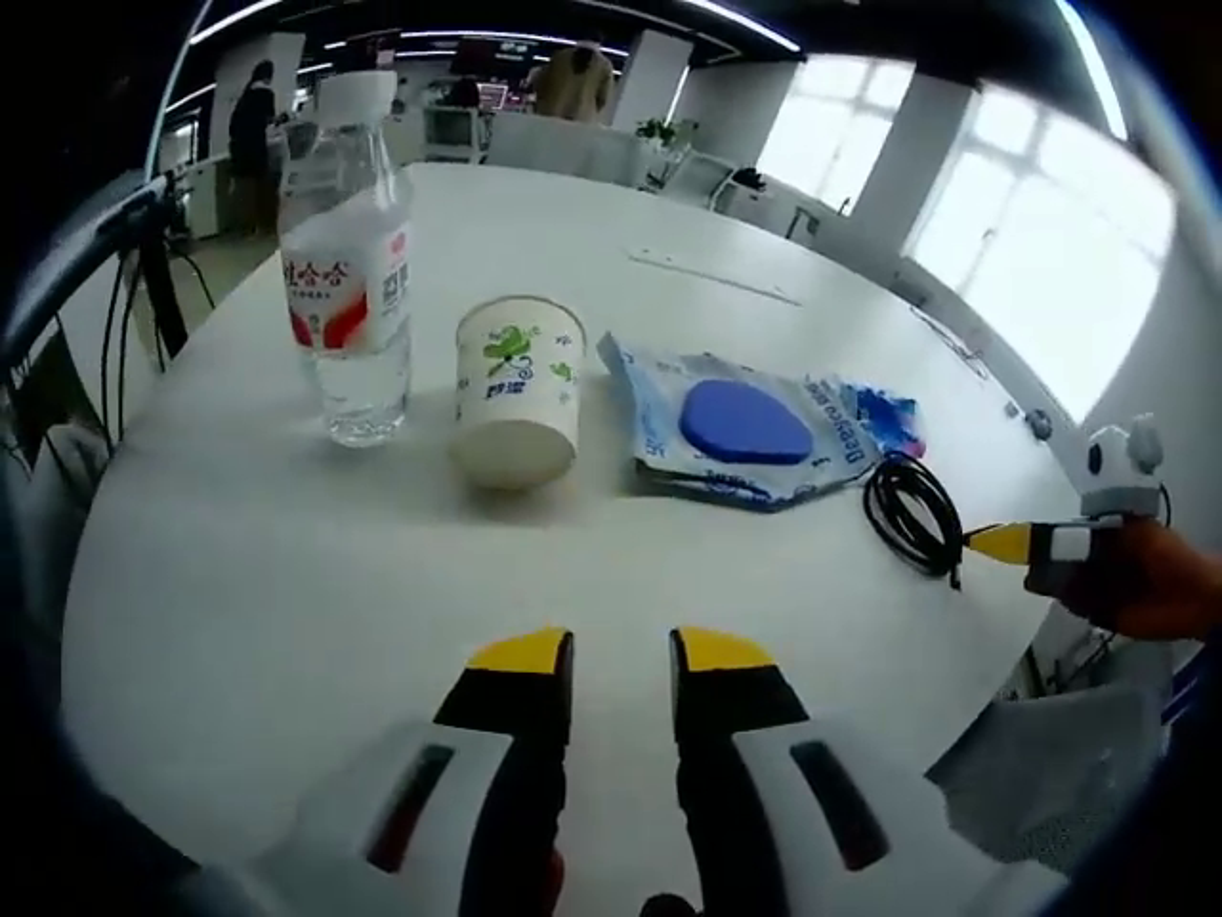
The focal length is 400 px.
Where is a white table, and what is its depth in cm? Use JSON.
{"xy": [287, 574], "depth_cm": 12.4}
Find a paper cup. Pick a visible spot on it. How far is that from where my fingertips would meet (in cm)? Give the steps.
Where the fingertips would meet: pixel (614, 610), depth ≈ 12.4 cm
Paper cup: pixel (516, 392), depth ≈ 15.8 cm
Ahead = object depth - fingertip depth = 15.8 - 12.4 = 3.4 cm
Right of the fingertips ≈ -4.0 cm
Down from the fingertips ≈ -7.6 cm
Total distance = sqrt(ahead^2 + right^2 + down^2) = sqrt(3.4^2 + (-4.0)^2 + (-7.6)^2) = 9.2 cm
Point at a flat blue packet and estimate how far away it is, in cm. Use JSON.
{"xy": [736, 425], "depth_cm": 26.0}
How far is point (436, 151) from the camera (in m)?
1.884
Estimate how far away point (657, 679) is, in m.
0.148
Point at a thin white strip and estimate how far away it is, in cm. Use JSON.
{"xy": [716, 274], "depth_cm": 51.3}
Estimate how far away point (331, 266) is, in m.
0.106
